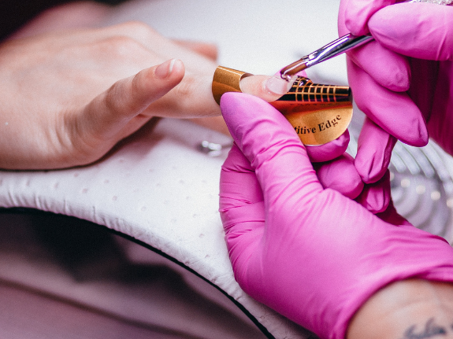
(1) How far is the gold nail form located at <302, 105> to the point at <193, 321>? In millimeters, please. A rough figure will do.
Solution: I'd say 128 mm.
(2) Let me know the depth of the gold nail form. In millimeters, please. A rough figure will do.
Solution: Somewhere near 233 mm.
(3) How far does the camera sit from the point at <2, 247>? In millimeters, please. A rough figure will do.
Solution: The point at <2, 247> sits about 293 mm away.
